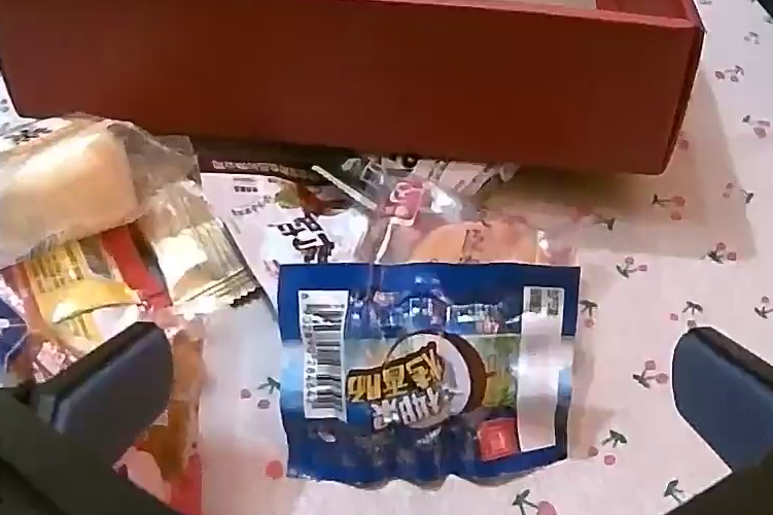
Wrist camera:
Q: I need the width of the blue packet at (417,371).
1) 4.9 cm
2) 2.7 cm
3) 8.9 cm
A: 3
Q: Which sits in front relative to the camera, the red box at (526,22) or the blue packet at (417,371)?
1) the blue packet
2) the red box
A: 1
